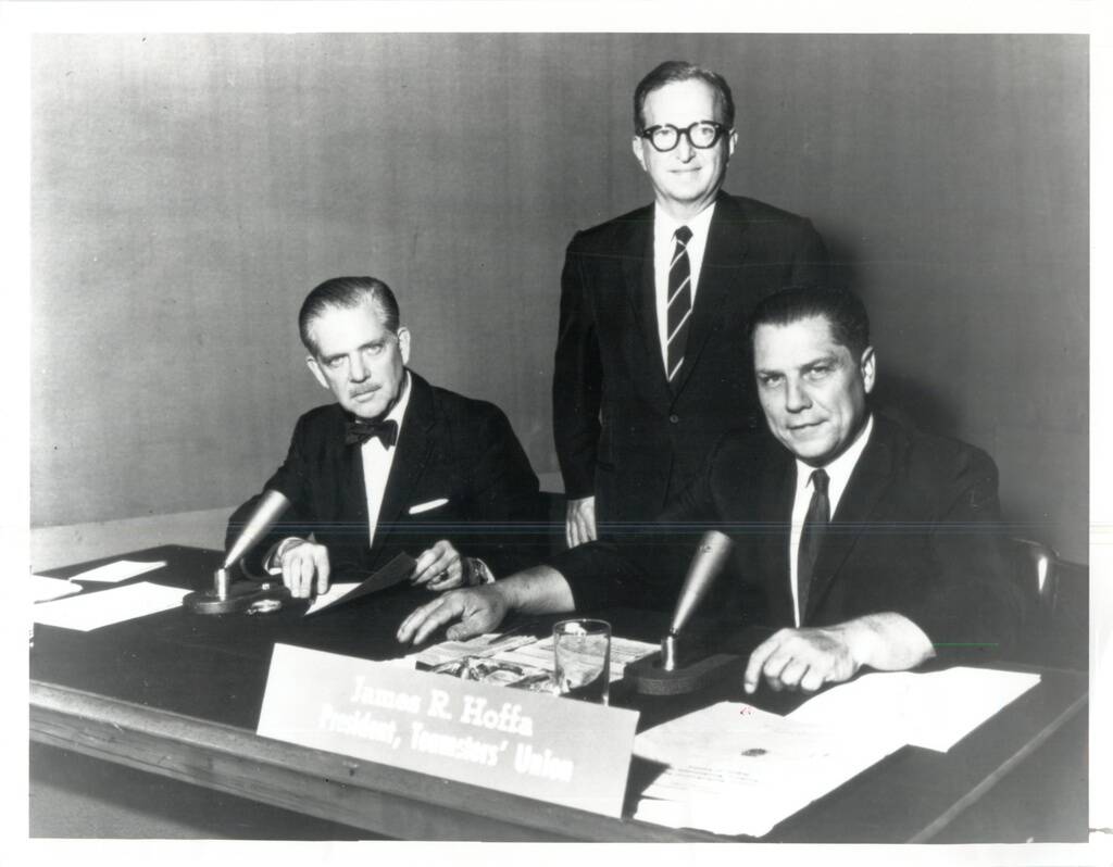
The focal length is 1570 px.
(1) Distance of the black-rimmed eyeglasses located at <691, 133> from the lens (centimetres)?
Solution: Estimated at 245.7 centimetres.
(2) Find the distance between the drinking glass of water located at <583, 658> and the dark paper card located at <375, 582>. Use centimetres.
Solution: Just about 58.6 centimetres.
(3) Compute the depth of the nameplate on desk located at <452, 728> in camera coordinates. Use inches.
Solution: It's 72.2 inches away.
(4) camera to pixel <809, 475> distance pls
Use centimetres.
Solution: I'd say 234.0 centimetres.
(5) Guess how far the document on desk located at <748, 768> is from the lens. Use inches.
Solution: It's about 67.0 inches away.
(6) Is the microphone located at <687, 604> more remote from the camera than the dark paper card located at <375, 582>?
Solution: nope
